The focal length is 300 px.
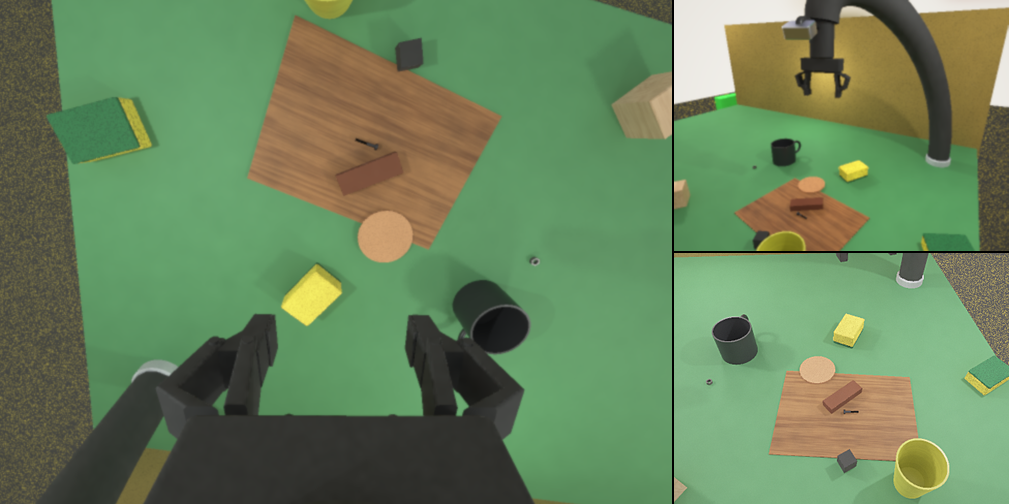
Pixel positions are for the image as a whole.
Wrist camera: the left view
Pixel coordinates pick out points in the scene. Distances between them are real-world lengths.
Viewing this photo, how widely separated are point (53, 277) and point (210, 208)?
4.048 feet

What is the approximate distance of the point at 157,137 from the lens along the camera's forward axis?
42.4 centimetres

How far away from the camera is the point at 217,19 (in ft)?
1.208

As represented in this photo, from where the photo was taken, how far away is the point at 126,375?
593 millimetres

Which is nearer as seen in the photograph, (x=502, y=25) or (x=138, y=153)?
(x=502, y=25)

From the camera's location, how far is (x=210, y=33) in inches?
14.72

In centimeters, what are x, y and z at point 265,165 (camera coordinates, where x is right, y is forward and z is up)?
(-10.1, 43.3, 12.8)

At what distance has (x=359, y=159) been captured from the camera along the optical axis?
0.427m

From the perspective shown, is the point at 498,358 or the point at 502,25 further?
the point at 498,358

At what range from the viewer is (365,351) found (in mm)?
565

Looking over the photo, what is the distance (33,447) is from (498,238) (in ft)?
7.855

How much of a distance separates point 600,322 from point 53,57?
1604 millimetres

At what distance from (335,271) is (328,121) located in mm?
235

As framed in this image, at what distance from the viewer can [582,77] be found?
384 millimetres

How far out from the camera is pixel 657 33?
0.363 meters

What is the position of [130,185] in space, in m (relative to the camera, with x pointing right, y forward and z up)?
(-0.306, 0.450, 0.100)
